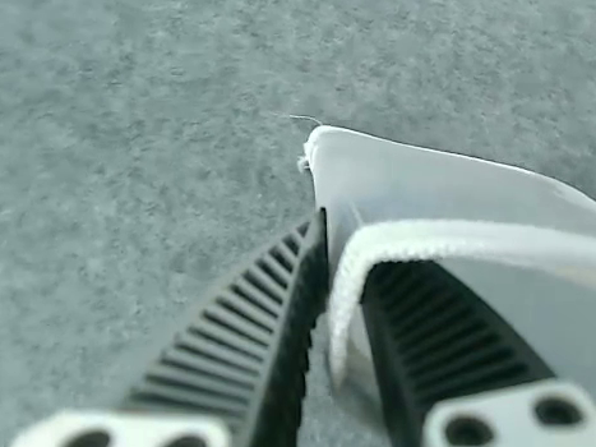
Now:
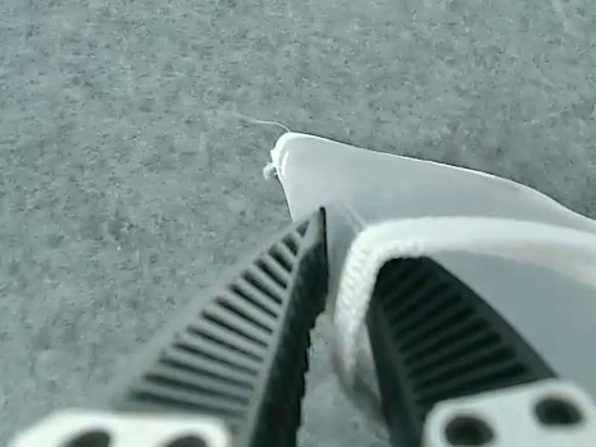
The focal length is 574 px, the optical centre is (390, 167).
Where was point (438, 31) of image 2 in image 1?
[592, 50]
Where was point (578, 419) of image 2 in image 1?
on the gripper
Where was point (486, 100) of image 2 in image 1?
out of view
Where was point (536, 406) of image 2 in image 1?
on the gripper
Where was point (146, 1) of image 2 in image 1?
out of view
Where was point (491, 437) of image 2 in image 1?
on the gripper
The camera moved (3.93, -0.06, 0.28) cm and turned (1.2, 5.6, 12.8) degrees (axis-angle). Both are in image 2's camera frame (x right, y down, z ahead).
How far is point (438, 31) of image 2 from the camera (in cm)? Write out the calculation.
Same point in image 1: (592, 50)
Lens distortion: small
Corrected for the turn = (592, 50) rotated by (-1.2, -5.6, -12.8) degrees = (502, 31)
Shift in x = 502 - 438 = 64 px
Pixels from centre = 502 - 390 = 112 px
Depth = (focal length · move right - pixels from centre · move ahead) / shift = (574 · 3.93 - 112 · 0.28) / 64 = (2255.82 - 31.36) / 64 = 2224.46 / 64 = 34.8 cm
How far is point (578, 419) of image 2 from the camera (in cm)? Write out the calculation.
Same point in image 1: it moves with the camera, so can't triangulate
Depth ≈ 7.5 cm
